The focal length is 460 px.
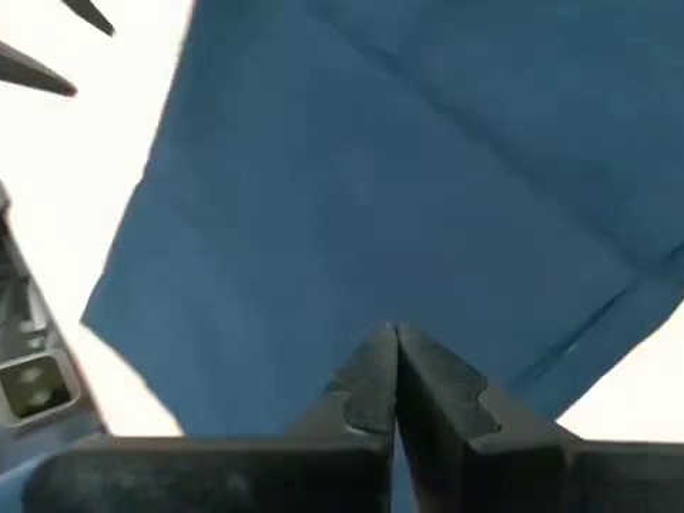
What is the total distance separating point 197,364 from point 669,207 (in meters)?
0.228

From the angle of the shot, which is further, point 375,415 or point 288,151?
point 288,151

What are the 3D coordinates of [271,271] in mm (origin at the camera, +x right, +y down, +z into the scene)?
(-33, 7, 215)

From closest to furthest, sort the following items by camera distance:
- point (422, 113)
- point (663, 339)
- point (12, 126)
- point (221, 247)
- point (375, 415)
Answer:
point (375, 415), point (663, 339), point (422, 113), point (221, 247), point (12, 126)

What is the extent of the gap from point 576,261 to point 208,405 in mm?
203

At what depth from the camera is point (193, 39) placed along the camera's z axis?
224 mm

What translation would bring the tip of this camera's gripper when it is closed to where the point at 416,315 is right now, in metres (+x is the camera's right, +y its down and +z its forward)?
(0.015, 0.003, 0.066)

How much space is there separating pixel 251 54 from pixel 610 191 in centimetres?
15.5

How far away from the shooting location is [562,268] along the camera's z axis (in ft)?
0.472

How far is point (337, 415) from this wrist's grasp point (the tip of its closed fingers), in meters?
0.048

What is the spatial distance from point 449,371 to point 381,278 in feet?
0.345

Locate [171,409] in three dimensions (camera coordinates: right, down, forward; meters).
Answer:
(-0.102, 0.092, 0.276)

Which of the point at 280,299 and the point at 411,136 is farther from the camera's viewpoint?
the point at 280,299

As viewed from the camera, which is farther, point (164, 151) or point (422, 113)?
point (164, 151)

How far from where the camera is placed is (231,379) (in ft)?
0.793

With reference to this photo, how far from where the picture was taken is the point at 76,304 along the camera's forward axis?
1.065ft

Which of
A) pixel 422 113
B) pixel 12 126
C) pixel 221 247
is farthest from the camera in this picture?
pixel 12 126

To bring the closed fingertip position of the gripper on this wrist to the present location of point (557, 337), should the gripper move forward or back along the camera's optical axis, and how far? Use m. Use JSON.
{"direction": "forward", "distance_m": 0.039}

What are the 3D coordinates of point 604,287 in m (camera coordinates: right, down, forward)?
(0.080, 0.009, 0.138)

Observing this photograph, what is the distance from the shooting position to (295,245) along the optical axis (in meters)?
0.204

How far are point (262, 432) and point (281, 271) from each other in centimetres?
8.6

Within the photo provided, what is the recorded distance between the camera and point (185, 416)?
26.9 centimetres

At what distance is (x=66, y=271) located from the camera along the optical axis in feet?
1.070

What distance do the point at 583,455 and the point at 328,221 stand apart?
0.163 metres

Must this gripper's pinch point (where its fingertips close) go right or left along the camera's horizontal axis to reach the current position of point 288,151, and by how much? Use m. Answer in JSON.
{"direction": "left", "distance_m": 0.037}

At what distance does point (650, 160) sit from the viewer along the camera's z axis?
12.7 cm

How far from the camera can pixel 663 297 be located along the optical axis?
12.9 cm
